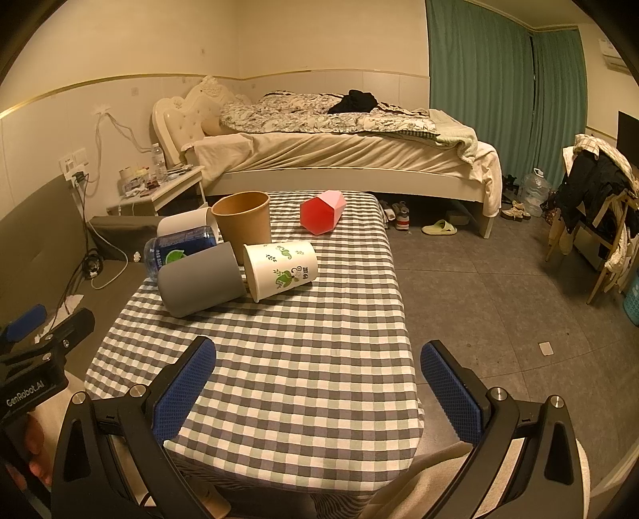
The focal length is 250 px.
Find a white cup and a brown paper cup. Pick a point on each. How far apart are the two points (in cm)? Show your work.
White cup: pixel (274, 267), depth ≈ 27.2 cm
Brown paper cup: pixel (243, 215), depth ≈ 31.2 cm
Gap across the image ≈ 8.6 cm
Depth gap = 31.2 − 27.2 = 4.0 cm
Straight-line distance = √(gap across the image² + depth gap²) = √(8.6² + 4.0²) = 9.5 cm
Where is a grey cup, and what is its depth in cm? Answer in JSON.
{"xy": [205, 280], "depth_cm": 25.9}
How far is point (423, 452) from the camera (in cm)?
50.4
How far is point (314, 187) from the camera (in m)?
1.309
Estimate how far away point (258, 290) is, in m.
0.266
